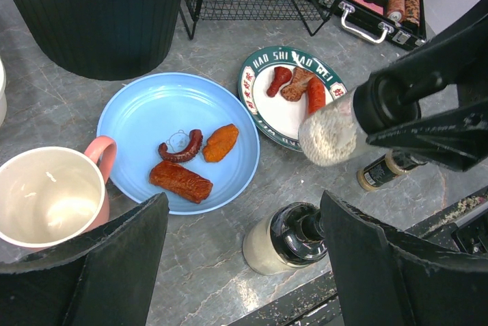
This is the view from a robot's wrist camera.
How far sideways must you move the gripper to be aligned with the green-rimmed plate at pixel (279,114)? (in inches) right: 2.0 in
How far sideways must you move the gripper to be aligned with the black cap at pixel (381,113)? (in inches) right: 4.4 in
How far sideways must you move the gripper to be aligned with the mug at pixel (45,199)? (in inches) left: 7.6 in
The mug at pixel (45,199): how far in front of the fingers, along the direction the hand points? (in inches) 2.9 in
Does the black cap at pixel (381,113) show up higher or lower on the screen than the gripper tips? higher
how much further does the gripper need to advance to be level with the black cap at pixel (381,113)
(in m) 0.105 m
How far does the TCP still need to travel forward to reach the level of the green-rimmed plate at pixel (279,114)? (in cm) 27.1 cm
